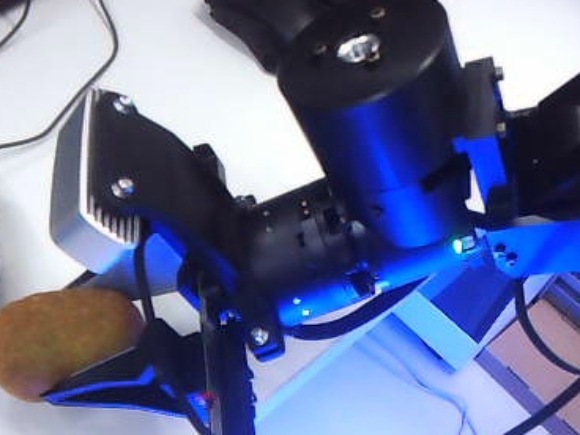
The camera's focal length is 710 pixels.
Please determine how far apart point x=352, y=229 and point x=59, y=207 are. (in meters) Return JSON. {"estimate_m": 0.112}
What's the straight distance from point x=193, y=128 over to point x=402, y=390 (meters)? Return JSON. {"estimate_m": 0.845}
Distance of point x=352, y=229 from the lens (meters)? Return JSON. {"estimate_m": 0.287}
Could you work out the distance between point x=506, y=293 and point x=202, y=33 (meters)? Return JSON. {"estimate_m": 0.678}
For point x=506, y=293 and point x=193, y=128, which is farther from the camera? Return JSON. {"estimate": "point x=506, y=293"}
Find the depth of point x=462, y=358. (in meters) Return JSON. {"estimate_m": 1.189}
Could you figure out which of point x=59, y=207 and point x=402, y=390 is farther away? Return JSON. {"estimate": "point x=402, y=390"}
